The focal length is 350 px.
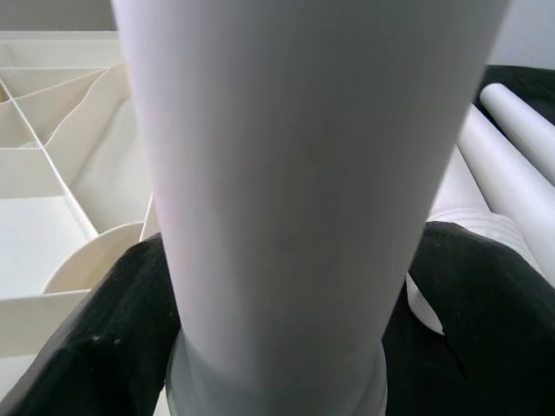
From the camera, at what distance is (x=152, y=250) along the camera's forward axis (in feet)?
0.237

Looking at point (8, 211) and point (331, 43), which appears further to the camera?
point (8, 211)

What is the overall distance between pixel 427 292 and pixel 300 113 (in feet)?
0.212

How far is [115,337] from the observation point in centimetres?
5.5

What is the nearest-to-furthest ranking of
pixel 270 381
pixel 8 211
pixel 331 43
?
pixel 331 43
pixel 270 381
pixel 8 211

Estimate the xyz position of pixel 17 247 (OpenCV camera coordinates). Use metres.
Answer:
(-0.135, 0.023, 0.182)

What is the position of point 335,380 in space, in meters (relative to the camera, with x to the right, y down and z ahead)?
(0.010, 0.031, 0.060)

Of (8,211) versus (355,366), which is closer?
(355,366)

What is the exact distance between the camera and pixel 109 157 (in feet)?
0.860

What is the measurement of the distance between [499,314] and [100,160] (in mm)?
264

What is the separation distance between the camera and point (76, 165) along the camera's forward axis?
0.245 metres

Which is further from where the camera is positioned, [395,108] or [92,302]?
[92,302]

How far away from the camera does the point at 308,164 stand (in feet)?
0.133

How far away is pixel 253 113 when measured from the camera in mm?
38

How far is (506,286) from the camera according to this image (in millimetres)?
62

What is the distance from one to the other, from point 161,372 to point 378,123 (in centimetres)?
6.0

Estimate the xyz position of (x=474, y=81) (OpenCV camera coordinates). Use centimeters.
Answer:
(2.5, -1.5, 4.4)

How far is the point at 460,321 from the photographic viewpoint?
72 millimetres

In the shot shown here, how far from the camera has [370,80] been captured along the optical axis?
0.120 feet

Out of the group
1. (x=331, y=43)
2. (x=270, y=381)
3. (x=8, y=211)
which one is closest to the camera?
(x=331, y=43)

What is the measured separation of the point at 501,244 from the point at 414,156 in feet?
0.129
